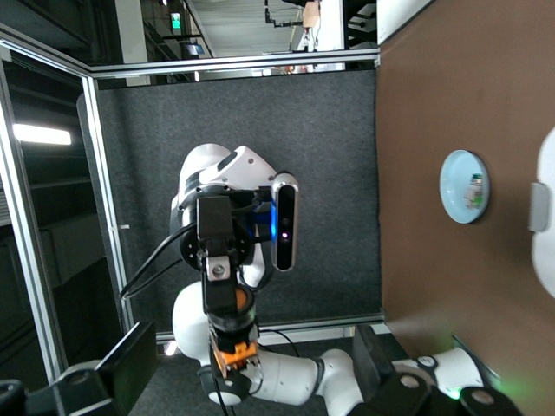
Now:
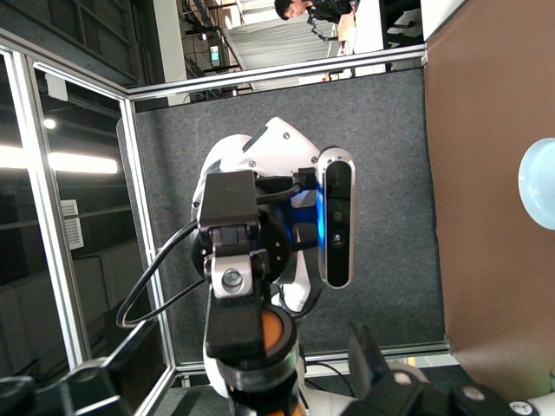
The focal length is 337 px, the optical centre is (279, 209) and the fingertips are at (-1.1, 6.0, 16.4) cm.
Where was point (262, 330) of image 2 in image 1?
[236, 298]
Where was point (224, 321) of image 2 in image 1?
[214, 294]
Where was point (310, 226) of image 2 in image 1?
[266, 226]
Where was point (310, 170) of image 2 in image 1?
[267, 188]
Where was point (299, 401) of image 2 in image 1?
[255, 342]
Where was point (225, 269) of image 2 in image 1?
[215, 264]
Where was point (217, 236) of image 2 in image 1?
[209, 244]
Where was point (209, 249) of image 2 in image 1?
[199, 248]
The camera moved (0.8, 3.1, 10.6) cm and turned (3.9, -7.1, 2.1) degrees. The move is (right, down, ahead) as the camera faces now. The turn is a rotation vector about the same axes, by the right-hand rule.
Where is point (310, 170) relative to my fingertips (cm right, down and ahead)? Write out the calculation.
In image 1: (267, 188)
Lens distortion: small
Corrected for the turn = (267, 188) rotated by (-3.9, 7.1, -2.1) degrees = (308, 211)
Parallax in y = 211 - 170 = 41 px
Pixels from centre = 211 - 209 = 2 px
Depth = (focal length * move down - pixels from centre * move ahead) / parallax = (337 * 3.1 - 2 * 10.6) / 41 = (1044.7 - 21.2) / 41 = 1023.5 / 41 = 25.0 cm
Right of the camera = (x - centre x) * depth / focal length = (310 - 279) * 25.0 / 337 = 2.3 cm
Down from the camera = (y - centre y) * depth / focal length = (170 - 209) * 25.0 / 337 = -2.9 cm
From the fingertips = (right, down, depth) - fingertips = (2.3, -2.9, 25.0) - (-1.1, 6.0, 16.4) = (3.4, -8.9, 8.6) cm
Would the fingertips close on that exact spot? no
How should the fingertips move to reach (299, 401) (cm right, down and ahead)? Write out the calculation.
In image 1: (255, 342)
Lens distortion: small
Corrected for the turn = (255, 342) rotated by (-3.9, 7.1, -2.1) degrees = (302, 369)
Parallax in y = 369 - 401 = -32 px
Pixels from centre = 369 - 209 = 160 px
Depth = (focal length * move down - pixels from centre * move ahead) / parallax = (337 * 3.1 - 160 * 10.6) / (-32) = (1044.7 - 1696) / (-32) = -651.3 / (-32) = 20.4 cm
Right of the camera: about 1.2 cm
Down from the camera: about 11.8 cm
From the fingertips = (right, down, depth) - fingertips = (1.2, 11.8, 20.4) - (-1.1, 6.0, 16.4) = (2.3, 5.8, 4.0) cm
Would the fingertips close on that exact spot? no
